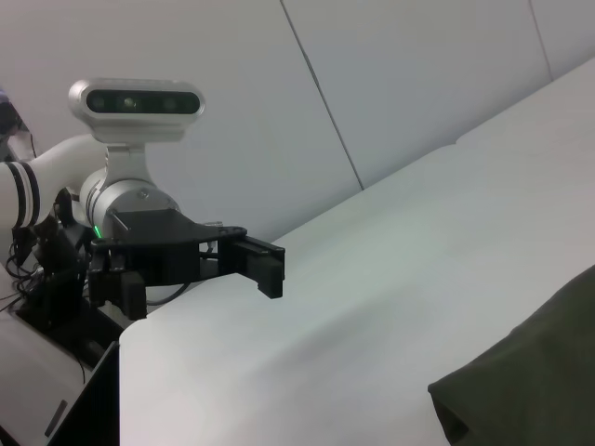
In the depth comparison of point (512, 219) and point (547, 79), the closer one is point (512, 219).
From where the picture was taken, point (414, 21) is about 88.5 centimeters away.
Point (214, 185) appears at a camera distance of 86.6 centimeters.
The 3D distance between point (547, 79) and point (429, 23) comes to 24.9 centimeters.
